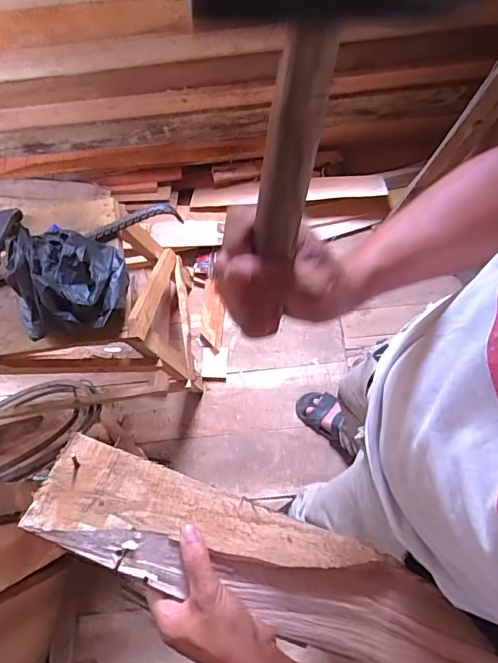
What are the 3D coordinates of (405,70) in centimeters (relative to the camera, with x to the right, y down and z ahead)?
(43.5, -73.3, 116.8)

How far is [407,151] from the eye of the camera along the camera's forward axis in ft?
4.915

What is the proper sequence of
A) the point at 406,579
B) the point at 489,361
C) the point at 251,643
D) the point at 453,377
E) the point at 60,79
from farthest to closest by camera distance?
the point at 60,79 > the point at 406,579 > the point at 251,643 > the point at 453,377 > the point at 489,361

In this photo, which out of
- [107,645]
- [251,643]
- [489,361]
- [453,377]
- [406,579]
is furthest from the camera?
[107,645]

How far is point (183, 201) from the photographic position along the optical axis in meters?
1.498

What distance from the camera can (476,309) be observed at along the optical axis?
32.7 centimetres

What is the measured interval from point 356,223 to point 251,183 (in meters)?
0.379

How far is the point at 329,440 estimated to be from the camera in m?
1.373

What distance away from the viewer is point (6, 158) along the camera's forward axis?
1391 millimetres

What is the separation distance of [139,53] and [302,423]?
112.5 centimetres

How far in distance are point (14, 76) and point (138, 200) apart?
1.653 feet

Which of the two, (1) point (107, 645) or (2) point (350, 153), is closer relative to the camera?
(1) point (107, 645)

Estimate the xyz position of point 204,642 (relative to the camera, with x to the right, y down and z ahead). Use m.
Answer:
(-0.038, 0.248, 0.418)

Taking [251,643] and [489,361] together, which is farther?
[251,643]

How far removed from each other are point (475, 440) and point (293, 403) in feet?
3.629

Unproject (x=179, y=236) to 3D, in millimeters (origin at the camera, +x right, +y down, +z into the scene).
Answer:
(-229, -325, 1432)

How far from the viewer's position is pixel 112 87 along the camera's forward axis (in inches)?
46.73

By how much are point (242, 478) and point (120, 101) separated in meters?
1.153

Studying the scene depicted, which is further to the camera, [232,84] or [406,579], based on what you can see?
[232,84]

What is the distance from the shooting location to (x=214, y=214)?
4.805 feet

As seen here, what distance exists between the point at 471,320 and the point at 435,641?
0.332 metres

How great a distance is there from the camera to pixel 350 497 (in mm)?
713

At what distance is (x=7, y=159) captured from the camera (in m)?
1.391
